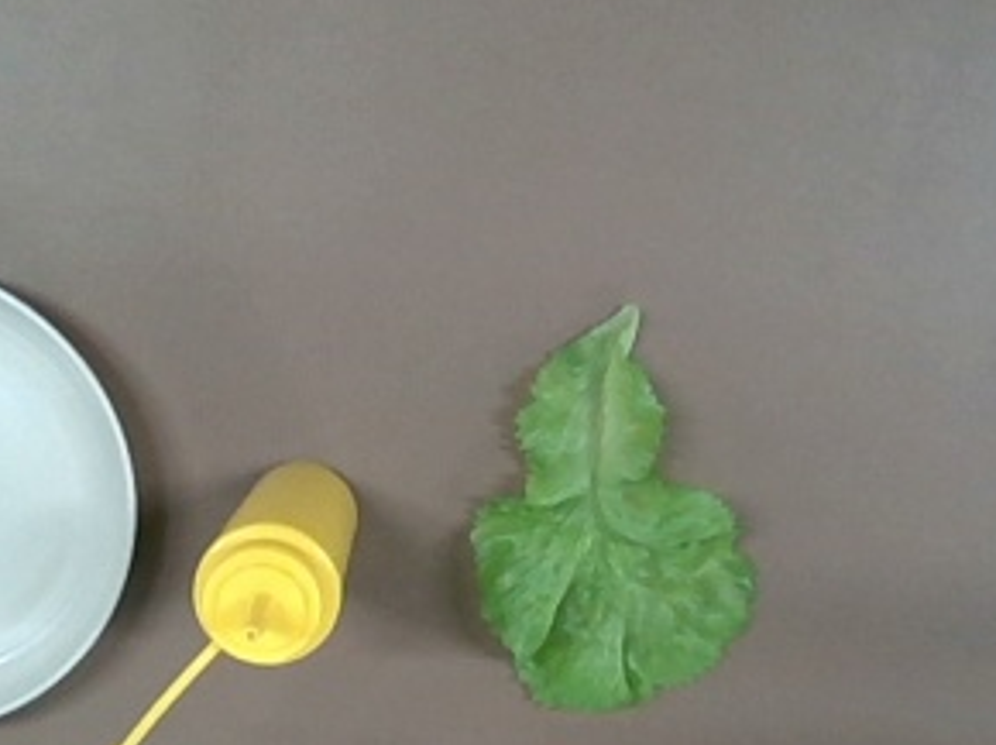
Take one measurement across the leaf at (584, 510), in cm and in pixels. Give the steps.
Physical size ~ 13.8 cm
Opposite edges: (529, 396), (668, 683)
Size in pixels = sqrt((668 - 529)**2 + (683 - 396)**2) = 319 px
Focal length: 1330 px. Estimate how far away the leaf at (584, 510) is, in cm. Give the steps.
Depth = focal length * physical size / size in pixels = 1330 * 13.8 / 319 = 57.5 cm
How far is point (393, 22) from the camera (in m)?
0.533
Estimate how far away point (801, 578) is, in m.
0.577
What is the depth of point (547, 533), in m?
0.552
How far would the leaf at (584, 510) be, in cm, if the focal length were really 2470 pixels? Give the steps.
Depth = focal length * physical size / size in pixels = 2470 * 13.8 / 319 = 106.9 cm
